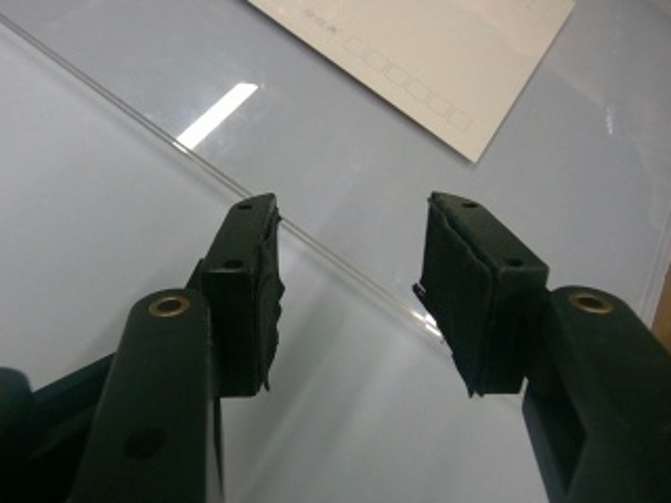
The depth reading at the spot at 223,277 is 0.08m.
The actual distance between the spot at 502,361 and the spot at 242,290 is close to 0.05m.
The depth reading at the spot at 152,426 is 0.05m.
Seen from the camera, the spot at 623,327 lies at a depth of 0.07m.
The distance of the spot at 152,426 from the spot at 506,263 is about 0.06m.
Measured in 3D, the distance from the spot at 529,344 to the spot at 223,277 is 0.06m.
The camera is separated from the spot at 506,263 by 0.08m.
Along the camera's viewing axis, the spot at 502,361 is 0.08m out.
